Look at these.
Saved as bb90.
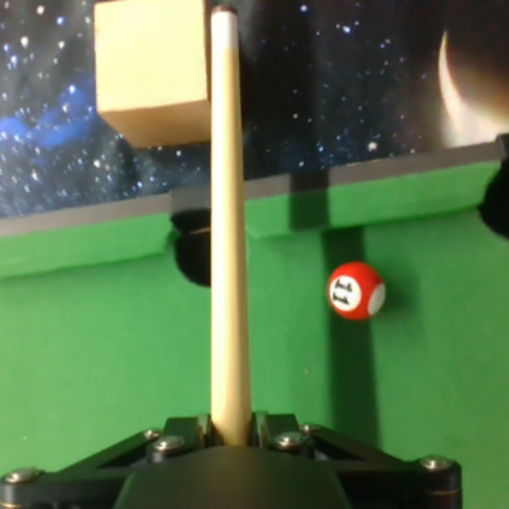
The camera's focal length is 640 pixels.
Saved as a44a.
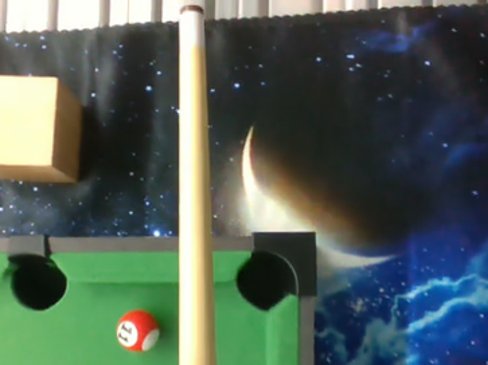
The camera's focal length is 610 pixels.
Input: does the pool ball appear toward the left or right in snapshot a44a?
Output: left
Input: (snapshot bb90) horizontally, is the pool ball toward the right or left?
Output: right
